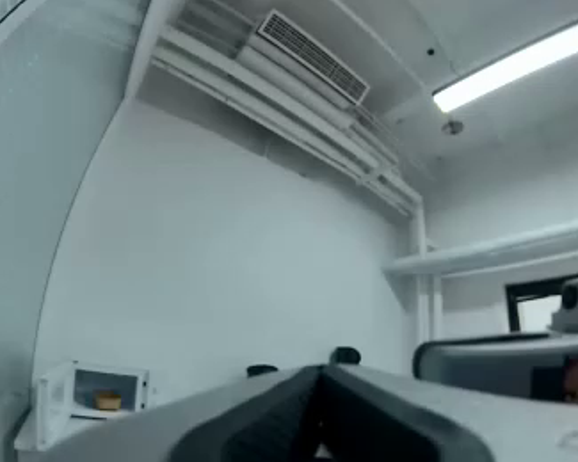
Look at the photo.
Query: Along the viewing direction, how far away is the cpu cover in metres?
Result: I can't tell, because I don't see any cpu cover.
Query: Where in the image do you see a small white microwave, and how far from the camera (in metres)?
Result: (95, 397), 1.31 m
